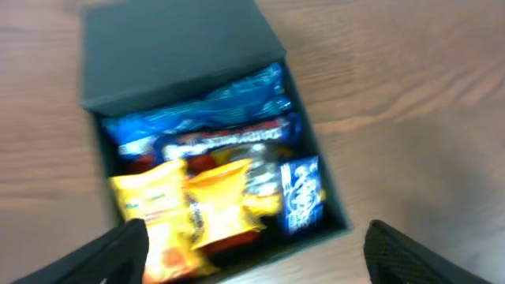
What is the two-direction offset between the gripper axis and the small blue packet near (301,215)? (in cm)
4.4 cm to the right, 9.7 cm down
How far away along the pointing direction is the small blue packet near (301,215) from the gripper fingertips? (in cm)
11.7 cm
